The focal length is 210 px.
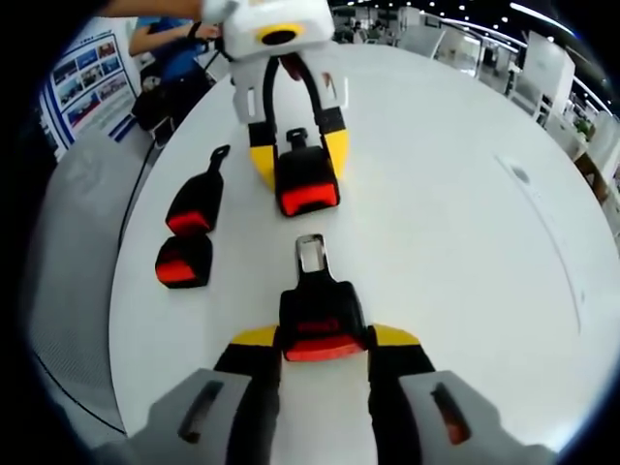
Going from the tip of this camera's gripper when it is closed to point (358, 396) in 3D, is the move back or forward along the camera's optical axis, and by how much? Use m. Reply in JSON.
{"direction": "back", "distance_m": 0.024}

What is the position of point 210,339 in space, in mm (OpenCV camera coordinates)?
(-84, 80, 129)

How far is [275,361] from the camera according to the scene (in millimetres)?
76

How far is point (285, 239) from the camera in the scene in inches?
6.63

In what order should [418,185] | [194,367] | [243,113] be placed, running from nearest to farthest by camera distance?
[194,367], [243,113], [418,185]

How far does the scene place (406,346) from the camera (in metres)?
0.078

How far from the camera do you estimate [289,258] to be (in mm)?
159

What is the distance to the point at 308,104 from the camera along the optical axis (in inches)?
12.14

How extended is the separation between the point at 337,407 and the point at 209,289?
0.443 feet

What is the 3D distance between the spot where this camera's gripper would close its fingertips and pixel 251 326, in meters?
0.053

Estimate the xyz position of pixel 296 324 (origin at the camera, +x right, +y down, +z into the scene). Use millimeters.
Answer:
(-12, 49, 109)

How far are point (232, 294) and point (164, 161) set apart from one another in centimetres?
32.7

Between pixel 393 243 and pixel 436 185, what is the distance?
90mm

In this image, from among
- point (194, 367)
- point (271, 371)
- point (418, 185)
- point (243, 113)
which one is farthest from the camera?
point (418, 185)

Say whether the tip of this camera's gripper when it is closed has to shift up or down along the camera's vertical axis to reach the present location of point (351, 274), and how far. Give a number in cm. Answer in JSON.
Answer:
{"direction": "up", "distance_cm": 3.4}

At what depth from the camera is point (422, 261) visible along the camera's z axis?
0.145 m

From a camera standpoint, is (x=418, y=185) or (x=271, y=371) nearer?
(x=271, y=371)

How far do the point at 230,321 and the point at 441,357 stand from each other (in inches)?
6.22

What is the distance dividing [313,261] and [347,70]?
591 mm

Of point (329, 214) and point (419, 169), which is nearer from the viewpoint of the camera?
point (329, 214)

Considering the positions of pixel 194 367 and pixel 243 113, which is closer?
pixel 194 367

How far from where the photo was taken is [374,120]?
0.844ft

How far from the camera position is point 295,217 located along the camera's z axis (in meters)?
0.179

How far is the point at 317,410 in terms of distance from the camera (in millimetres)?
99

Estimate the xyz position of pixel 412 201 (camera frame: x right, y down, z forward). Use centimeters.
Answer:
(8.8, -3.3, 17.5)

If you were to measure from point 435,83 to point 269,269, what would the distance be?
63.1 centimetres

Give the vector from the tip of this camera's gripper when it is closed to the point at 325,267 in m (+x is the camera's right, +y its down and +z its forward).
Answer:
(0.001, -0.041, 0.014)
